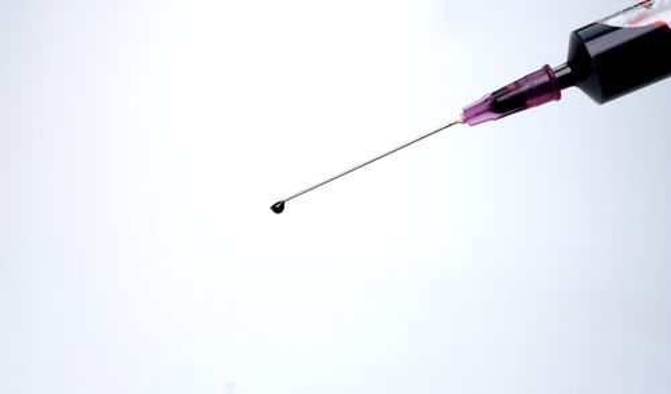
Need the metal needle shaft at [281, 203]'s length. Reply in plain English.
Along its longest axis, the metal needle shaft at [281, 203] measures 3.8 centimetres.
